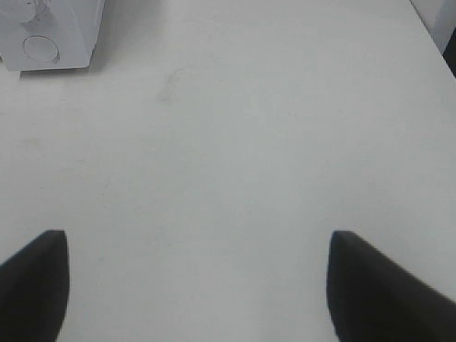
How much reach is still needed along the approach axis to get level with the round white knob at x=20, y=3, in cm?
35.4 cm
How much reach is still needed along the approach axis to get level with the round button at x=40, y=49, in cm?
40.1 cm
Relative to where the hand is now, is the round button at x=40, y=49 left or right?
left
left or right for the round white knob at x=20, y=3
left
